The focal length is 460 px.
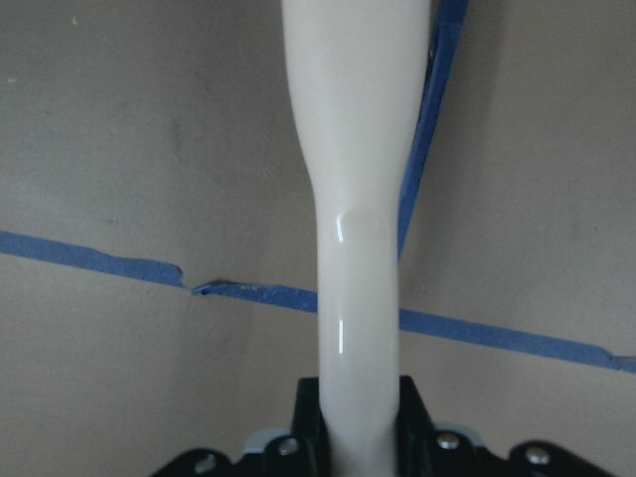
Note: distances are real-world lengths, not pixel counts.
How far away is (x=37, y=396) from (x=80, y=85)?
0.146 meters

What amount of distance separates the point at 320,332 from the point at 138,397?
4.98 inches

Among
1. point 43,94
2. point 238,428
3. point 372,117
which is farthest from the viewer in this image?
point 238,428

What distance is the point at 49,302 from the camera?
0.202 meters

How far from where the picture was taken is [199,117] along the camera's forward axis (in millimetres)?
176

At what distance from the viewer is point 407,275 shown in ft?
0.636

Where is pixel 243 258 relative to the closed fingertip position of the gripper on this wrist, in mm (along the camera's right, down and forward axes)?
(-44, -50, 33)

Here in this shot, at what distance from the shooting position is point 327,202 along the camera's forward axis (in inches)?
5.10

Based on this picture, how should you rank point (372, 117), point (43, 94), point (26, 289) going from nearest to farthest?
point (372, 117), point (43, 94), point (26, 289)

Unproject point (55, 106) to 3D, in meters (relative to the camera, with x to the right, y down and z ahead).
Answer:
(-0.101, -0.051, 0.176)

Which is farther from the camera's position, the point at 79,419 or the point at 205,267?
the point at 79,419

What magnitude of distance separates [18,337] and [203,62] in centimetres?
14.9

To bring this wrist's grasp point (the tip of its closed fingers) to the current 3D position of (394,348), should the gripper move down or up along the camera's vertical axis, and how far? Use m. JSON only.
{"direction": "up", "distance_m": 0.027}

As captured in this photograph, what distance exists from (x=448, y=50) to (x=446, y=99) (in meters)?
0.017

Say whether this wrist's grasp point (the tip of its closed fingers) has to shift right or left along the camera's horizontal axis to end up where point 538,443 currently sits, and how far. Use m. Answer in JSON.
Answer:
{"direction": "right", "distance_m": 0.039}

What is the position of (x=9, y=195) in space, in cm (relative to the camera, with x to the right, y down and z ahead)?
(-12.6, -1.8, 18.7)

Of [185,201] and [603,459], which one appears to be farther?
[603,459]

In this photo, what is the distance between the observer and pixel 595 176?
7.07 inches

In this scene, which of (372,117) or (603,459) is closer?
(372,117)

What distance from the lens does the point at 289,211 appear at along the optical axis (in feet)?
0.613

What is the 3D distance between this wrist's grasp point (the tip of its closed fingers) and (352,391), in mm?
37

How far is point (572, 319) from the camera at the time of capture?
199 mm

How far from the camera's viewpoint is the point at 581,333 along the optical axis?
201 mm

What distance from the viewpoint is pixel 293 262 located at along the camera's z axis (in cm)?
19.4

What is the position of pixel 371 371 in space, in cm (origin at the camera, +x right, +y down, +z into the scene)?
(1.4, 3.6, 12.7)

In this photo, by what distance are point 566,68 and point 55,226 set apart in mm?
209

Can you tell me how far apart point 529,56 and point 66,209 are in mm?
189
